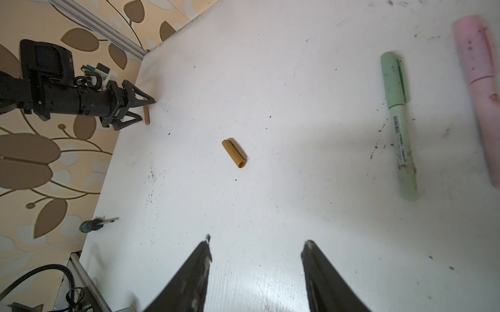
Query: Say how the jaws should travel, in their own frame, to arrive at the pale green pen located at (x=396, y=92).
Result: Reaching the pale green pen means the fingers travel 13.5 cm right, 6.0 cm up and 10.8 cm forward.
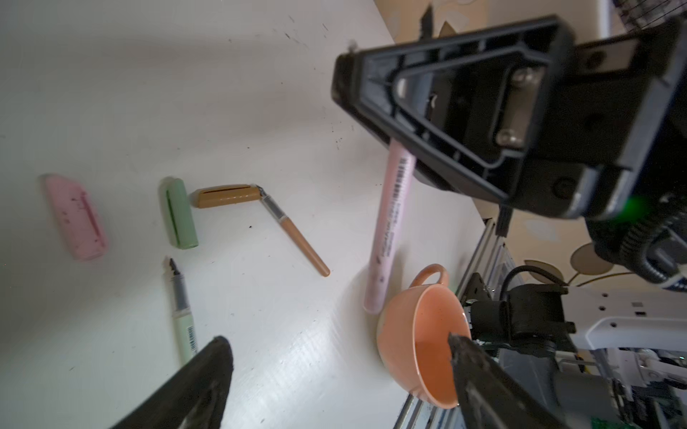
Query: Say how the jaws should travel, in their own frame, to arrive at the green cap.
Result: Reaching the green cap means the fingers travel 14.3 cm left, 0.4 cm up and 13.4 cm forward.
